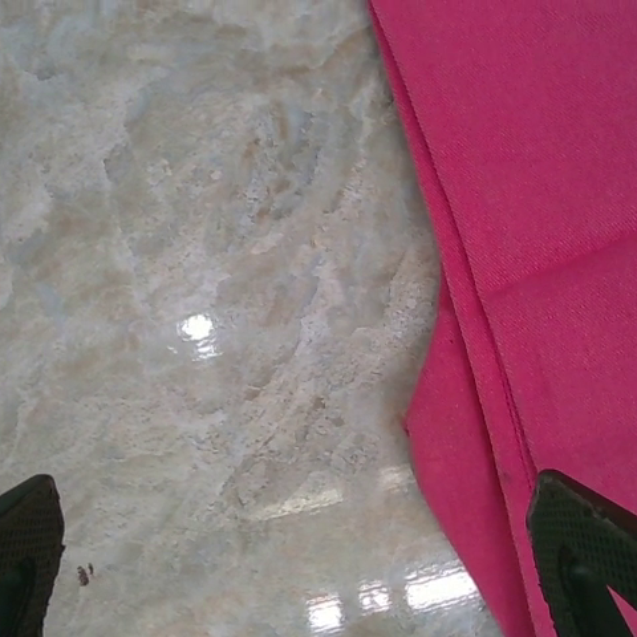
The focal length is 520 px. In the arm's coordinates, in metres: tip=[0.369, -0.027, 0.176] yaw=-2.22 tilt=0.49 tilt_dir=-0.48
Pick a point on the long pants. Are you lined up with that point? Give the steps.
Long pants: pixel (580, 199)
Where the gripper would land: (324, 392)
Gap right in the image: about 0.121 m
Gap up in the image: about 0.090 m
Image right, in the arm's axes = (cos(yaw), sin(yaw)) = (cos(-2.22), sin(-2.22)) = (-0.605, -0.797)
Image up, in the arm's axes = (-sin(yaw), cos(yaw)) = (0.797, -0.605)
Move = gap right * image right + gap up * image up = 0.121 * (-0.605, -0.797) + 0.090 * (0.797, -0.605) = (-0.001, -0.151) m
Goal = tip + move = (0.369, -0.027) + (-0.001, -0.151) = (0.368, -0.178) m
Length of the move = sqrt((-0.001)^2 + (-0.151)^2) = 0.151 m
Lined up (within 0.02 m)? 0.151 >= 0.02, so no
